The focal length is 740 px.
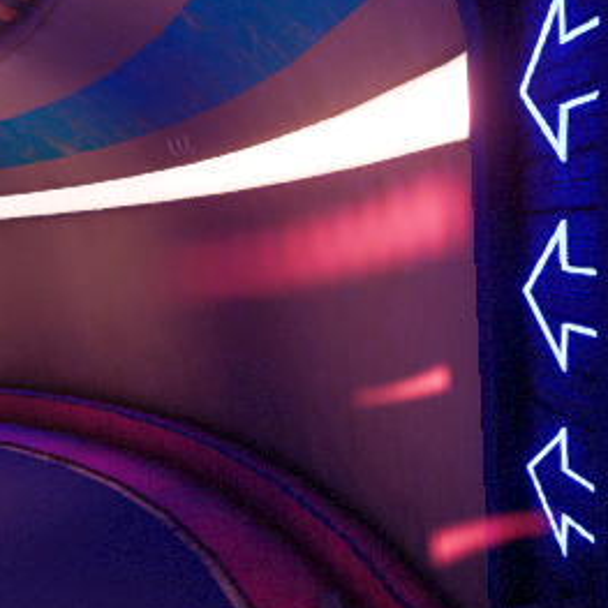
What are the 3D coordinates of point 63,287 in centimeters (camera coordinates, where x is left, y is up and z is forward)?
(802, 22, 2834)

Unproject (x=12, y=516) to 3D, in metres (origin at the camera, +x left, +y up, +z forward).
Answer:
(7.60, -5.84, 20.77)

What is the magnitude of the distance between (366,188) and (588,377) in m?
7.24

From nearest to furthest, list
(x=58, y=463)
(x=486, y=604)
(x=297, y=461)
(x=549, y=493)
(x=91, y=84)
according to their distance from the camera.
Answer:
1. (x=549, y=493)
2. (x=486, y=604)
3. (x=297, y=461)
4. (x=91, y=84)
5. (x=58, y=463)

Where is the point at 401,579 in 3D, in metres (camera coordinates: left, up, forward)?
(-1.55, -4.42, 11.25)

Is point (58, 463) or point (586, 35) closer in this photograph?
point (586, 35)

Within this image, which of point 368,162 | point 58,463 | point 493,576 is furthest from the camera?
point 58,463

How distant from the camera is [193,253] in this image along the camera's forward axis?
68.7ft

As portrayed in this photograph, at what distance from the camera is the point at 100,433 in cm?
2716

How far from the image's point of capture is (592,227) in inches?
179

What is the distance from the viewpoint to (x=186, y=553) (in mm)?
16814

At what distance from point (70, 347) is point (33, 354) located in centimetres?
264

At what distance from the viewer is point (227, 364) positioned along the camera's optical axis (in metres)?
20.3

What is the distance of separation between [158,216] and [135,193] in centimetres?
219

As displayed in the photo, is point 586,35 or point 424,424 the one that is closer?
point 586,35

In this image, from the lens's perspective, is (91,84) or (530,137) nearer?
(530,137)

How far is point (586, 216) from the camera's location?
464 centimetres

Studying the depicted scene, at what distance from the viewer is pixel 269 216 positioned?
16.5 m

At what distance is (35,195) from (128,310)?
21.0ft

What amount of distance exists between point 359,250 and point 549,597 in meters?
7.59

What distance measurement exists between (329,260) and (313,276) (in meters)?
0.94

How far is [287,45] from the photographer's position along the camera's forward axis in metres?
12.0

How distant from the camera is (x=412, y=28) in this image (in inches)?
326
